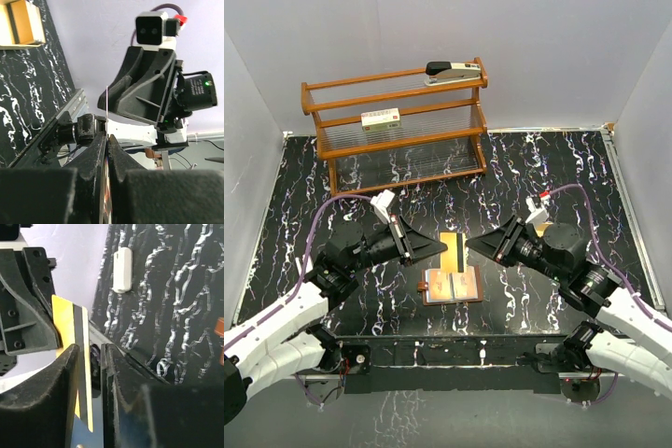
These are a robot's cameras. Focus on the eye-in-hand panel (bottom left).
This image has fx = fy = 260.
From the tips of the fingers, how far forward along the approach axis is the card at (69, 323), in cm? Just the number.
2.5
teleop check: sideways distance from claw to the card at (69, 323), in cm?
1.4 left
